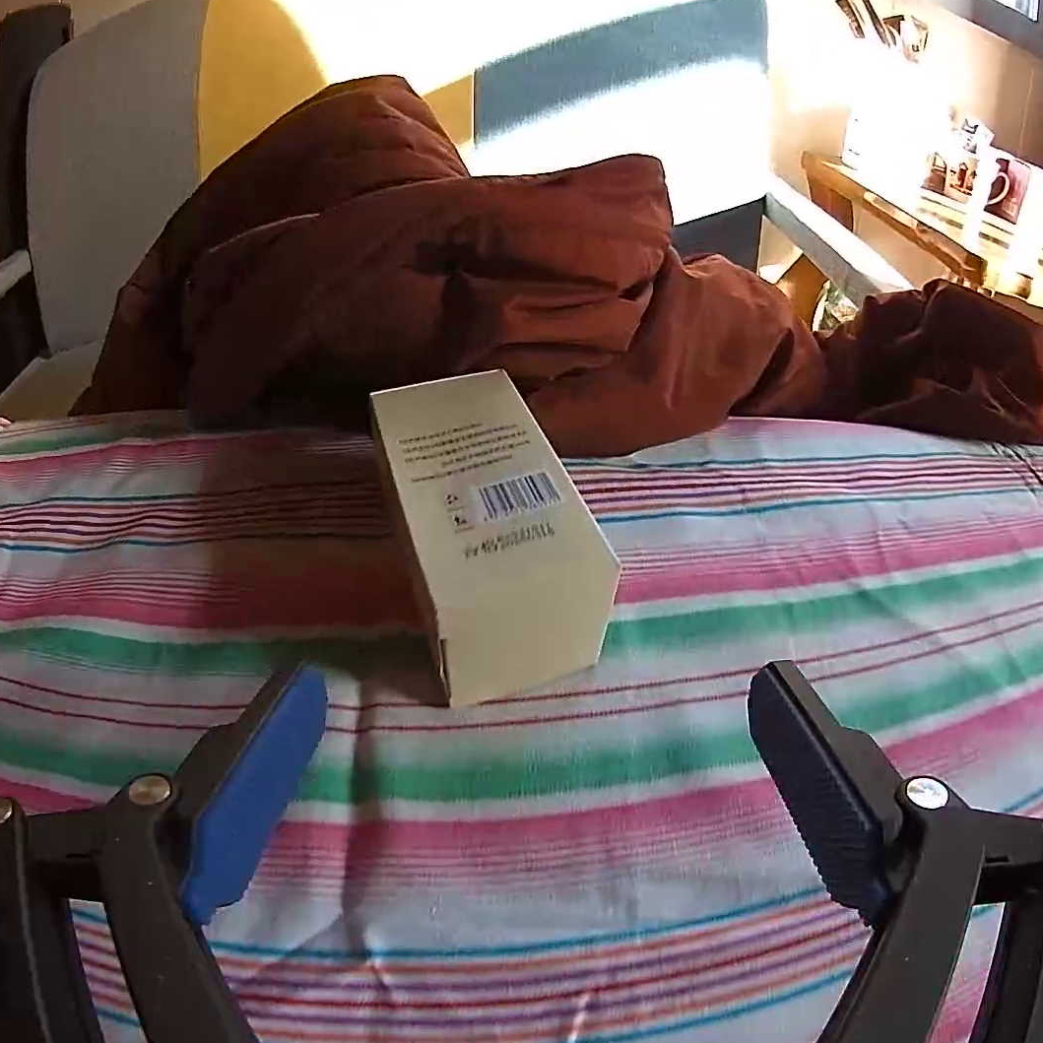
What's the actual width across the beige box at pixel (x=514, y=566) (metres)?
0.05 m.
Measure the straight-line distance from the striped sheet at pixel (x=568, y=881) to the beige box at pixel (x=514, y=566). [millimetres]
83 mm.
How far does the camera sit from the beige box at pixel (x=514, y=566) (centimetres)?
15 cm.
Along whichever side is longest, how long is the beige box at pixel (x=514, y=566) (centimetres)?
10 cm.
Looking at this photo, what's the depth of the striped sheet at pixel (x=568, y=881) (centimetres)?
13 cm.
